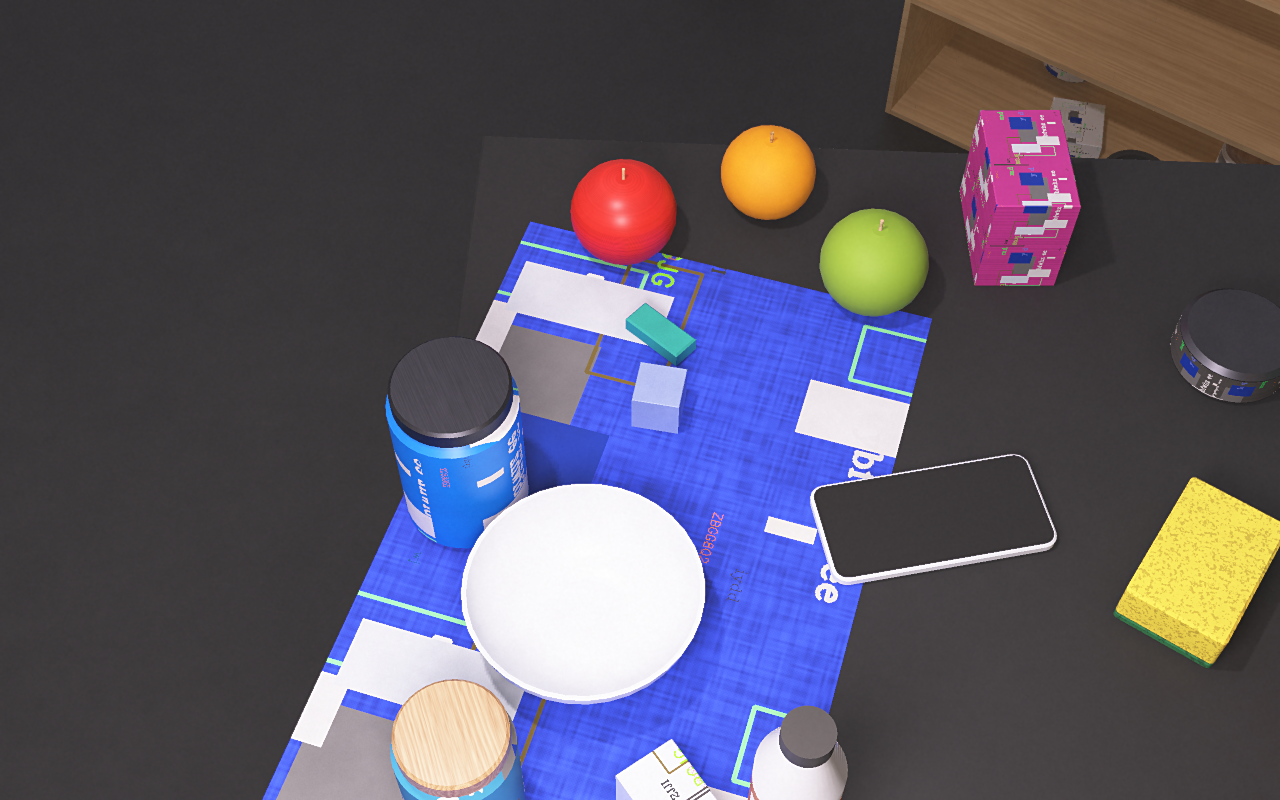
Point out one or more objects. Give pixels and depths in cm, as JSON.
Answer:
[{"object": "box", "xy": [1018, 197], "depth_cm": 115.0}, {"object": "bowl", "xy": [583, 593], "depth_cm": 106.4}]

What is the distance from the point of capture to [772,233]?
1250mm

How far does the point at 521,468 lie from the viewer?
3.461 ft

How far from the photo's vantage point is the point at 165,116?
2.308 m

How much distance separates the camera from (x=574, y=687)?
3.336 ft

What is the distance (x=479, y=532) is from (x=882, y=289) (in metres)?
0.340

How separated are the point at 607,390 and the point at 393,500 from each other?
0.835m

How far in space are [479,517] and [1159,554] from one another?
1.468 ft

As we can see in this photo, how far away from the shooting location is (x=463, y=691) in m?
0.909

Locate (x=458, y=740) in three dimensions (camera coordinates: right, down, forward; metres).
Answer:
(-0.102, 0.191, 0.892)

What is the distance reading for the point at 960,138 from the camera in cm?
227.8

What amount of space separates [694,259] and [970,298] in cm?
21.3

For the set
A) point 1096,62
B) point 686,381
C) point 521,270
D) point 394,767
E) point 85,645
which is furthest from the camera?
point 1096,62

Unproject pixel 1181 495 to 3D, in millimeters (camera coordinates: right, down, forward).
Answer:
(365, 64, 1072)

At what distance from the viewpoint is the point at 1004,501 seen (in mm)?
1101

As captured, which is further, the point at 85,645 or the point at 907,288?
the point at 85,645

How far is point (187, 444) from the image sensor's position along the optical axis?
1985mm

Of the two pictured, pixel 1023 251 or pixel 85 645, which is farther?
pixel 85 645
